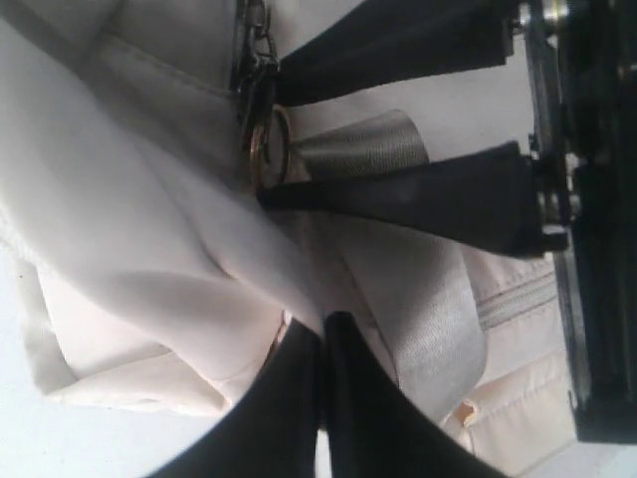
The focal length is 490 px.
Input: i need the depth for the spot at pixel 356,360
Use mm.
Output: 91 mm
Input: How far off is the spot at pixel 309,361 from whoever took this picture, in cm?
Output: 9.1 cm
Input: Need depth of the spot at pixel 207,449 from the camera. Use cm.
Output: 6.5 cm
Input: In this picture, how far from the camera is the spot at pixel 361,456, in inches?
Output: 2.5 in
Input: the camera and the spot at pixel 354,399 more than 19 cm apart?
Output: no
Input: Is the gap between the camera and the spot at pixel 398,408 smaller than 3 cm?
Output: no
